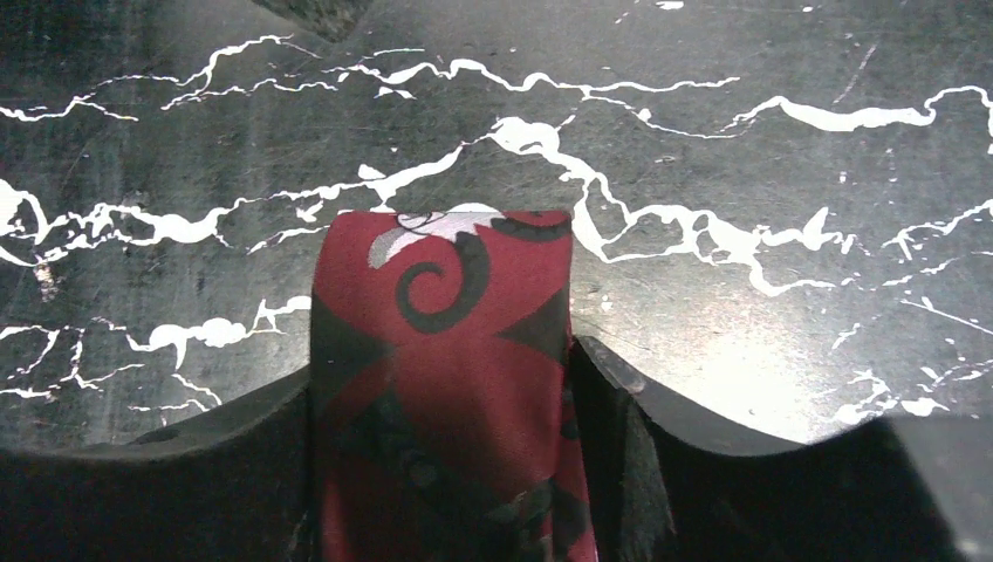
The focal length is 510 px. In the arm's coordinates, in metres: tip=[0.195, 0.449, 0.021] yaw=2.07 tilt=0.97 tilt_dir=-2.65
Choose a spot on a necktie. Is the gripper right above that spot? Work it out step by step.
Necktie: at (450, 479)
Spot straight below the gripper: (470, 346)
Gap right in the image ≈ -0.002 m
Gap up in the image ≈ -0.025 m
Image right, in the arm's axes = (cos(yaw), sin(yaw)) = (cos(2.07), sin(2.07)) = (-0.479, 0.878)
Image up, in the arm's axes = (-sin(yaw), cos(yaw)) = (-0.878, -0.479)
Move = gap right × image right + gap up × image up = -0.002 × (-0.479, 0.878) + (-0.025) × (-0.878, -0.479) = (0.023, 0.010) m
Target = tip + move = (0.195, 0.449) + (0.023, 0.010) = (0.218, 0.459) m
Distance to move = √(0.023² + 0.010²) = 0.025 m
Lined up (within 0.02 m)? 0.025 ≥ 0.02, so no
